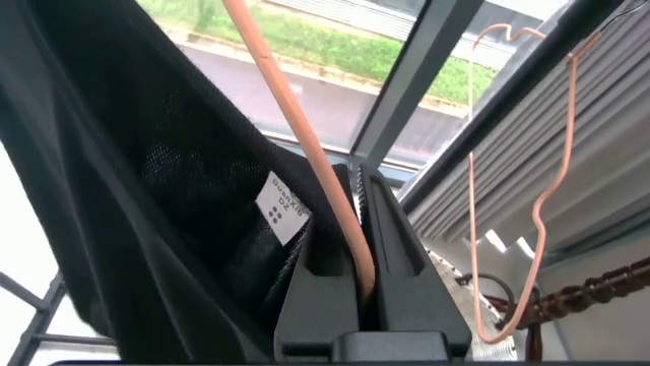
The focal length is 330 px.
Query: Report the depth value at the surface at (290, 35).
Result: 40.9 inches
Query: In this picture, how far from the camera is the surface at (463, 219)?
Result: 53.6 inches
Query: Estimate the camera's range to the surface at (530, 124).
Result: 40.6 inches
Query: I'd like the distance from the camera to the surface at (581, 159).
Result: 43.7 inches
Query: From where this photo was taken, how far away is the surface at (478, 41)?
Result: 40.7 inches
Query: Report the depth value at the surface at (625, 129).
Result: 40.2 inches
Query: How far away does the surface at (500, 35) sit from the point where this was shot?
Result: 40.5 inches
